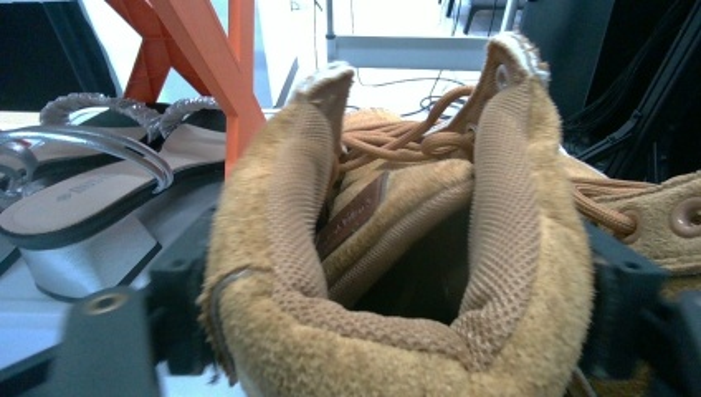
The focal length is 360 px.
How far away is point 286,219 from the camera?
2.57 inches

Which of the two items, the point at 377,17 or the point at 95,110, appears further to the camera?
the point at 377,17

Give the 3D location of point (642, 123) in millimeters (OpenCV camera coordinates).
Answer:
(825, -211, 1005)

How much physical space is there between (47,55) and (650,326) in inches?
60.53

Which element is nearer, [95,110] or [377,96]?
[95,110]

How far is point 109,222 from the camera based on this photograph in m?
0.187

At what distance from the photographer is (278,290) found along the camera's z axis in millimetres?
56

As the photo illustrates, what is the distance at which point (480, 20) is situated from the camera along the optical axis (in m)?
2.384

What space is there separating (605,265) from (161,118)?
1.133 feet

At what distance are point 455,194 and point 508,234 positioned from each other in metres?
0.017

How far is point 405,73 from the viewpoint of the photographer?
2.221 m

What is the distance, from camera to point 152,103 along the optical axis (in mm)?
366

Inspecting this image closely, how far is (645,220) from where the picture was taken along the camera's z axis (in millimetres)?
93

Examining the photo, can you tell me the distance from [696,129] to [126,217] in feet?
4.429

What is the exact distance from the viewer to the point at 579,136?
137.5 centimetres

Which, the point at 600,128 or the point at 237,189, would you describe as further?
the point at 600,128

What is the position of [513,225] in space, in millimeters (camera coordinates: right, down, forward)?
(28, 5, 62)

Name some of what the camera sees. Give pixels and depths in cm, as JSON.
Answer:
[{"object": "tan boot", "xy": [389, 248], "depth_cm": 8.2}]
